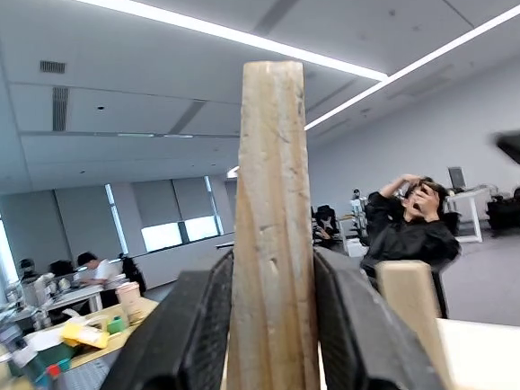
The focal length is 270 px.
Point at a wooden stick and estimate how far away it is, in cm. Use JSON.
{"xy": [273, 386], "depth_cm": 7.7}
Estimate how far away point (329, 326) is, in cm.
6.9
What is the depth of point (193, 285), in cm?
7.0
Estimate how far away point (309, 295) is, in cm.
8.2
